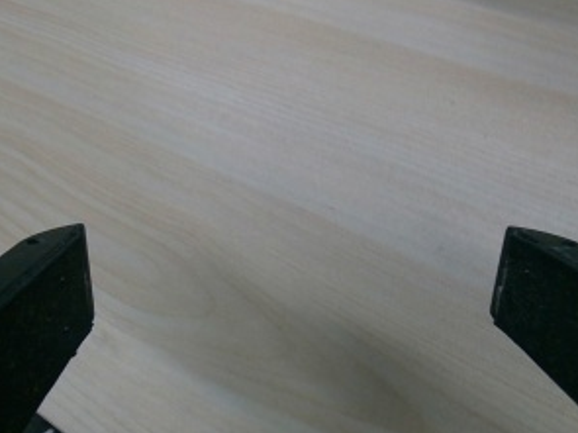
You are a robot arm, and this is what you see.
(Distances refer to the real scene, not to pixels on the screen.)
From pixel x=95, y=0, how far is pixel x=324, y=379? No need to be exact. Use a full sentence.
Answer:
A straight line from pixel x=95, y=0 to pixel x=324, y=379 would be 21 cm long.
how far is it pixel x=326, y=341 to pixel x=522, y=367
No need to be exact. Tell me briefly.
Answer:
Between pixel x=326, y=341 and pixel x=522, y=367, the distance is 6 cm.
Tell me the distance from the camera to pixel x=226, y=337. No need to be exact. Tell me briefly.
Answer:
The camera is separated from pixel x=226, y=337 by 15 cm.
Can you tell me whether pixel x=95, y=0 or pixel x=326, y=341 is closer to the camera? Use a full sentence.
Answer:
In the comparison between pixel x=95, y=0 and pixel x=326, y=341, the closer to the camera is pixel x=326, y=341.
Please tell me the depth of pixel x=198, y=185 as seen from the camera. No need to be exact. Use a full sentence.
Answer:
From where the picture was taken, pixel x=198, y=185 is about 17 cm away.
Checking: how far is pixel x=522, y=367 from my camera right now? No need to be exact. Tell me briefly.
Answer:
Pixel x=522, y=367 sits 14 cm from the camera.
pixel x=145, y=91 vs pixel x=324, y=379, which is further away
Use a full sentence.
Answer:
Measured from the camera, the farther of pixel x=145, y=91 and pixel x=324, y=379 is pixel x=145, y=91.
